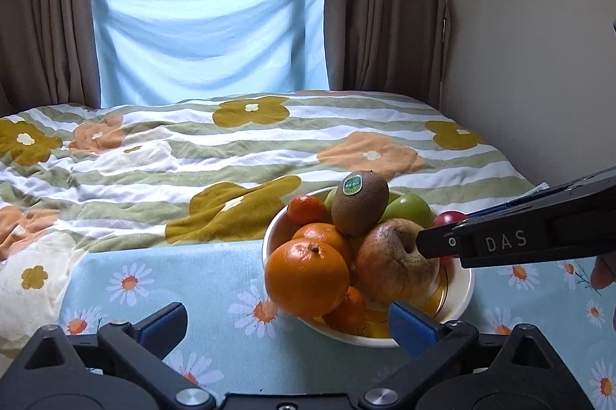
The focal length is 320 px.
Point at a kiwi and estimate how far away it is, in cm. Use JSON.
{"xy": [362, 196], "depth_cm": 26.1}
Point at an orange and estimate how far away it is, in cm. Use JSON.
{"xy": [305, 275], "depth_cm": 20.8}
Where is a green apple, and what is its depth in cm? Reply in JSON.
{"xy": [410, 207], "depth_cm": 29.8}
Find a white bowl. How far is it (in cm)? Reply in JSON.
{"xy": [455, 290], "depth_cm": 25.9}
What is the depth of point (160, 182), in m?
0.768
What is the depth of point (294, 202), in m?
0.303
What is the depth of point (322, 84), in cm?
148.0
